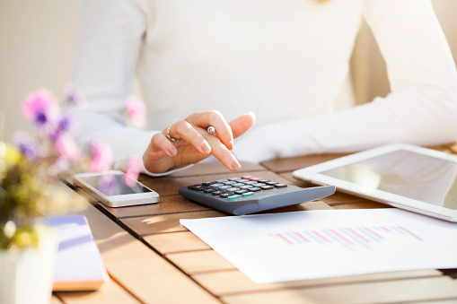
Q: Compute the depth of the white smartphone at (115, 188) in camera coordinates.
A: approximately 99.9 cm
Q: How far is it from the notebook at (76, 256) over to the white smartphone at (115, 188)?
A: approximately 22.5 cm
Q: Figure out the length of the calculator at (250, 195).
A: approximately 16.3 cm
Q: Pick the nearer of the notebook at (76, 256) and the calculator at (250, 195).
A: the notebook
